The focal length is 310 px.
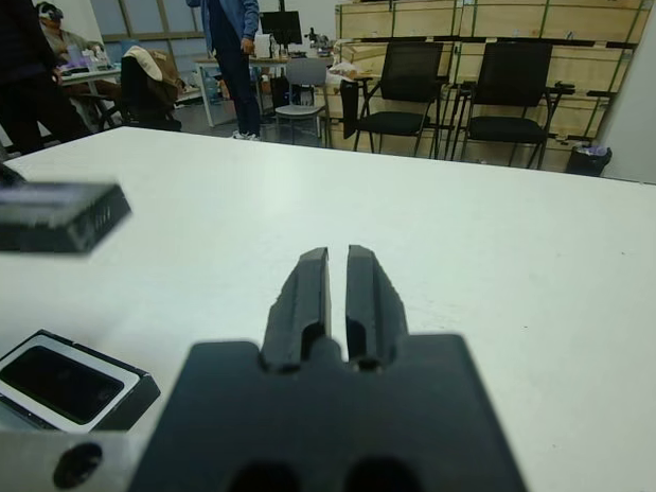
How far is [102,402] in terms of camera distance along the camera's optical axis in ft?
0.575

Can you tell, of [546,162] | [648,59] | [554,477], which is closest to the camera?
[554,477]

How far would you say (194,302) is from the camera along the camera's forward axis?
27.6cm

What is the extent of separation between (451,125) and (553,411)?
244.9cm

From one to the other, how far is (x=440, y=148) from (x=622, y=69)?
45.08 inches

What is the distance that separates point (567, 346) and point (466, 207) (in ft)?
0.744

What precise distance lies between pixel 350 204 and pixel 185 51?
5245 mm

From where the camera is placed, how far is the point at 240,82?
252.8 centimetres

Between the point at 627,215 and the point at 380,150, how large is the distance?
2317 mm

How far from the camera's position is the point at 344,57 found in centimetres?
253.9

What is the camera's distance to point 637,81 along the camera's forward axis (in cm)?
183.0

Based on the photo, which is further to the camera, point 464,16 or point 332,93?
point 332,93

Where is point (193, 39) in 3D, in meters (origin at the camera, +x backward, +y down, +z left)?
(-4.559, -2.844, 1.858)

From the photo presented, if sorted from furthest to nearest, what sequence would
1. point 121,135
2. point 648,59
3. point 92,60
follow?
point 92,60 > point 648,59 > point 121,135

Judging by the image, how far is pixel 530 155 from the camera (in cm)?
222.7

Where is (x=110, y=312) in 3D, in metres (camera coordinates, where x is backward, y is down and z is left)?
(-0.269, 0.057, 0.185)

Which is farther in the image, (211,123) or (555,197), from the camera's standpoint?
(211,123)

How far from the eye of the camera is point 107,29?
12.385 feet

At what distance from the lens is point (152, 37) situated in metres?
4.180

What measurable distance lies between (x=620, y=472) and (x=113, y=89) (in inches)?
141.51

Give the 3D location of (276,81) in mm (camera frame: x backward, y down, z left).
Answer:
(-3219, -1616, 508)

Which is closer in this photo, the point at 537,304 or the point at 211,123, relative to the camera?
the point at 537,304

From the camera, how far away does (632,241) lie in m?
0.334
